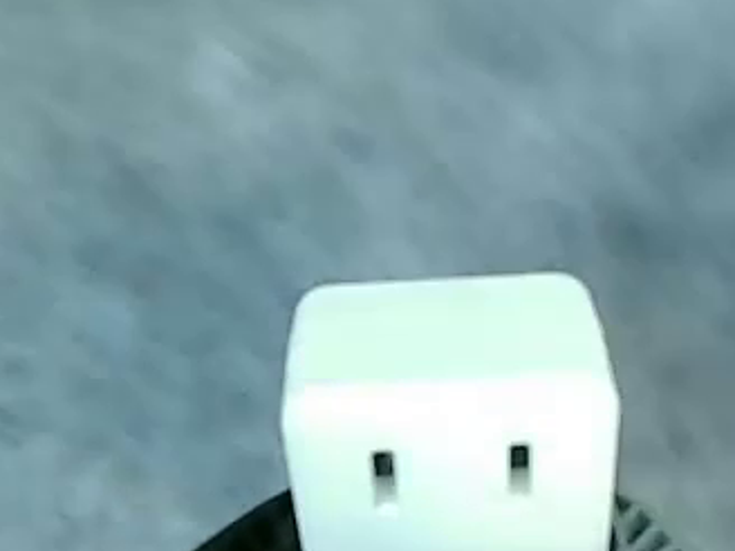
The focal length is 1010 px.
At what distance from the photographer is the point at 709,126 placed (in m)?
0.12

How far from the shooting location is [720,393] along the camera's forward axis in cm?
14.1

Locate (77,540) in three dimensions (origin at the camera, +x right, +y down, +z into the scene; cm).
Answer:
(-4.5, 4.1, 15.6)

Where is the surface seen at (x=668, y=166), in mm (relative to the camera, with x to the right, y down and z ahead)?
(38, -13, 127)

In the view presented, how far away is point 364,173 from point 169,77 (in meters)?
0.03

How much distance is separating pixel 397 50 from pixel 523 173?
0.02 meters

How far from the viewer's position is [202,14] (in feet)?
0.40

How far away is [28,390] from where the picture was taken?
0.14 metres

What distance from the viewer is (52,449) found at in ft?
0.49

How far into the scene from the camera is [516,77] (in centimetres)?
12.3

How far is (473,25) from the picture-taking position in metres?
0.12

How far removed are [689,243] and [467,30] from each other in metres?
0.04

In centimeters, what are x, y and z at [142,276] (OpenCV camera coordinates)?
(-3.0, 0.0, 13.6)

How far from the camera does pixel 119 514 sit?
15.3 cm

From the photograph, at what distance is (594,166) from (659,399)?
0.120ft

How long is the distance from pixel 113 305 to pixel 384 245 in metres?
0.04

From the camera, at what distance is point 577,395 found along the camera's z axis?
3.75 inches

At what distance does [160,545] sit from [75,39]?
0.250 feet
